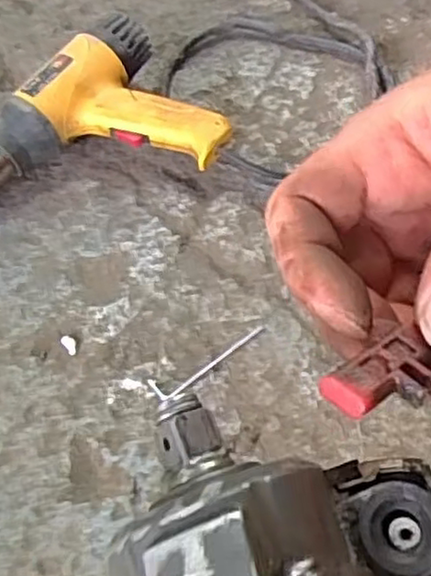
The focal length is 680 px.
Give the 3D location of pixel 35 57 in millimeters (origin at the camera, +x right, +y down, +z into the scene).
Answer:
(-175, -223, 638)

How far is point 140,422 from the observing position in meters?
0.439

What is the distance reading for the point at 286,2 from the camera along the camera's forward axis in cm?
68.9

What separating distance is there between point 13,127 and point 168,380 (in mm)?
230

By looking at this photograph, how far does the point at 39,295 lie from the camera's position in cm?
48.8

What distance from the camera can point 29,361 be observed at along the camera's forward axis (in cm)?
46.1

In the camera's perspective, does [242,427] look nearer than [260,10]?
Yes

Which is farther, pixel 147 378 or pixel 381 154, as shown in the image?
pixel 147 378

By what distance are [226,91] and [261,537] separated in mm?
519

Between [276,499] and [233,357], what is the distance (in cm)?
31.7

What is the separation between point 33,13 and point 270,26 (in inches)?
9.65

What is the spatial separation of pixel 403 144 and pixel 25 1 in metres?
0.602

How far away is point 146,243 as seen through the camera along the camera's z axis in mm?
514

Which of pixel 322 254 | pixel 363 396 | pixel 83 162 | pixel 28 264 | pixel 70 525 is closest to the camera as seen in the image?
pixel 363 396

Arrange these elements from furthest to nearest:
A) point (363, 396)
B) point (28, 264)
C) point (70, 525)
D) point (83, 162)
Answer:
1. point (83, 162)
2. point (28, 264)
3. point (70, 525)
4. point (363, 396)

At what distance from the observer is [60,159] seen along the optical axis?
0.557 metres

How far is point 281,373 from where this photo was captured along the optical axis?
18.06 inches

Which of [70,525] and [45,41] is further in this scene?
[45,41]

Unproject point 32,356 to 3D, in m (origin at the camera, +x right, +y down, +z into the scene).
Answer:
(-0.124, 0.046, 0.462)

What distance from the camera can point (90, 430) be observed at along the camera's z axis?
0.436 m

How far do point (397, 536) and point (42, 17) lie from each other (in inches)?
25.58

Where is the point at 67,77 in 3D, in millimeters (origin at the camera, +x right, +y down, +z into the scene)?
(-117, -166, 523)

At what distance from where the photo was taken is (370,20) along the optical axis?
673mm
